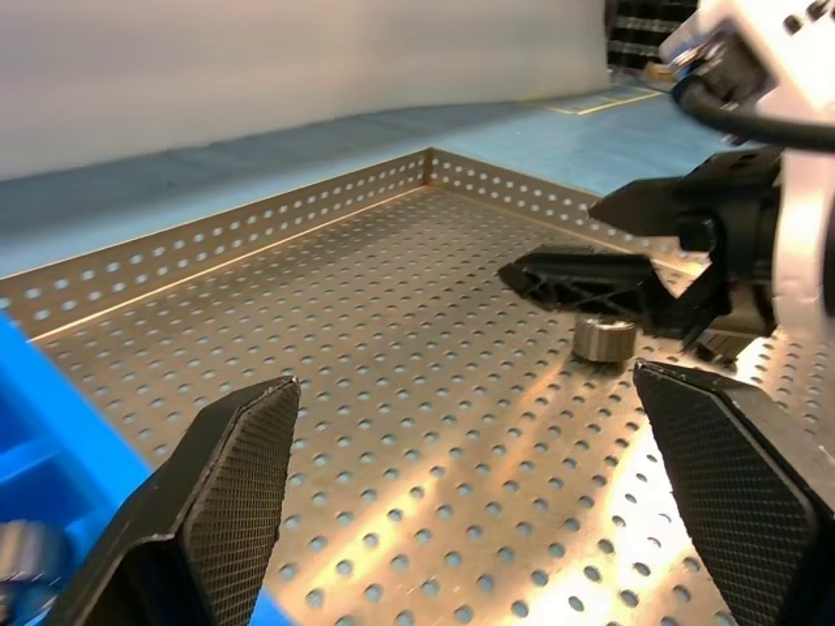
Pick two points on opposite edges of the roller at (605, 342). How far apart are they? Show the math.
Real span ≈ 3.4 cm
Edge pixels: (575, 337), (634, 347)
Span in the image = sqrt((634 - 575)^2 + (347 - 337)^2) = 60 px
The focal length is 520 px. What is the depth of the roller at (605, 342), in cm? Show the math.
Depth = focal length * real span / span in the image = 520 * 3.4 / 60 = 29.5 cm
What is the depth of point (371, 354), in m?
0.302
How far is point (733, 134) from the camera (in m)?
0.133
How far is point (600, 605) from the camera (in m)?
0.189
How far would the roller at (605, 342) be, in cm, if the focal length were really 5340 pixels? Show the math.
Depth = focal length * real span / span in the image = 5340 * 3.4 / 60 = 302.6 cm
